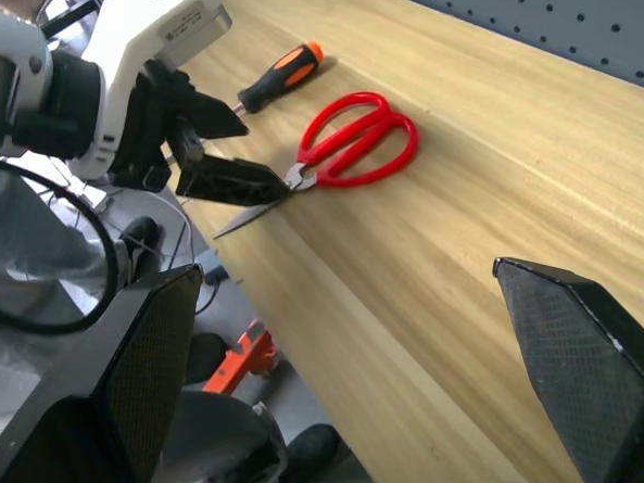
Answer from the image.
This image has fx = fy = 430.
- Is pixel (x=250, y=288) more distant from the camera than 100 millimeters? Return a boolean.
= true
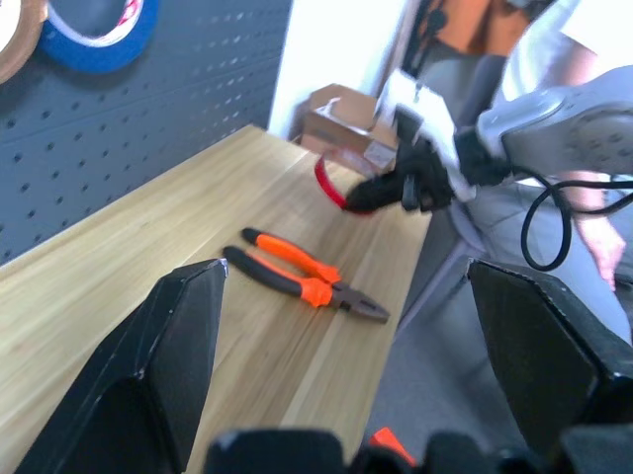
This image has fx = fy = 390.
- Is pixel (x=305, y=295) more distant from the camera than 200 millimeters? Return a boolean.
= true
